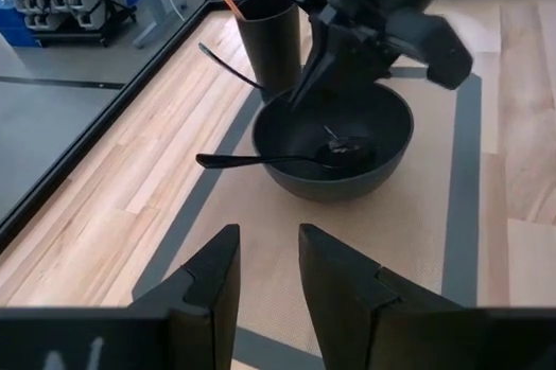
(1) By how much, and which way, is the dark bowl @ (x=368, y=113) off to the side of the gripper?
(a) right 12.7 cm (b) left 12.7 cm
Solution: (a)
(2) By how much, and which way, is the dark spoon off to the side of the gripper?
(a) right 9.4 cm (b) left 9.4 cm
Solution: (a)
(3) how much further forward from fingertips to the dark bowl
(a) 17.3 cm (b) 10.9 cm (c) 27.6 cm
Solution: (c)
(4) What's the remaining forward stroke to the dark spoon?
(a) 6.5 cm (b) 24.7 cm (c) 10.2 cm (d) 15.9 cm
Solution: (b)
